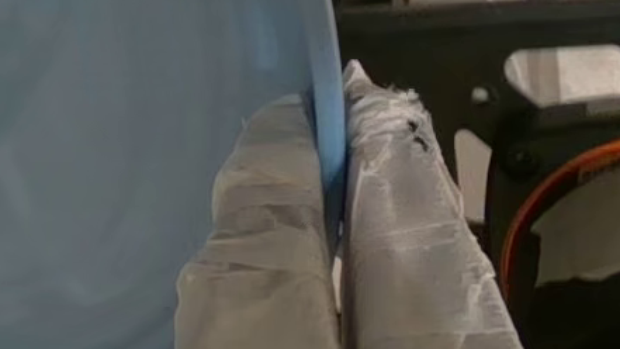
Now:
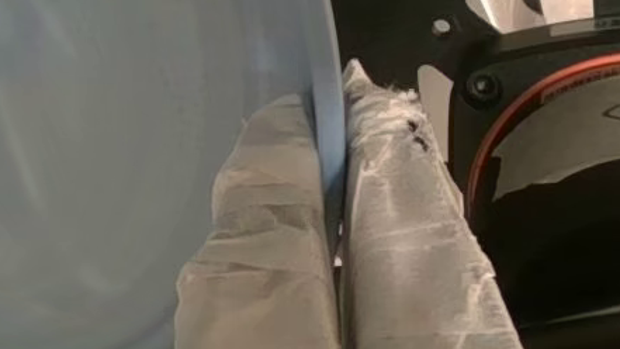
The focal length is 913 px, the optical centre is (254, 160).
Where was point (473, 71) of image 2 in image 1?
[511, 143]
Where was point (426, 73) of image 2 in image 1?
[464, 138]
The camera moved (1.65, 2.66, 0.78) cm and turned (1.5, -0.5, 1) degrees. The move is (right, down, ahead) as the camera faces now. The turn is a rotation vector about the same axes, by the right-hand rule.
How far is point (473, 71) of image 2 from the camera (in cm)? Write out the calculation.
In image 1: (511, 143)
Lens distortion: small
Without the rotation = (511, 143) rotated by (-1.5, 0.5, -1) degrees = (519, 162)
Parallax in y = 162 - 71 = 91 px
Pixels from centre = 162 - 160 = 2 px
Depth = (focal length * move down - pixels from centre * move ahead) / parallax = (913 * 2.66 - 2 * 0.78) / 91 = (2428.58 - 1.56) / 91 = 2427.02 / 91 = 26.7 cm
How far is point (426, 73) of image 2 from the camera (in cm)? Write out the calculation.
In image 1: (464, 138)
Lens distortion: small
Without the rotation = (464, 138) rotated by (-1.5, 0.5, -1) degrees = (472, 158)
Parallax in y = 158 - 73 = 85 px
Pixels from centre = 158 - 160 = -2 px
Depth = (focal length * move down - pixels from centre * move ahead) / parallax = (913 * 2.66 - (-2) * 0.78) / 85 = (2428.58 - (-1.56)) / 85 = 2430.14 / 85 = 28.6 cm
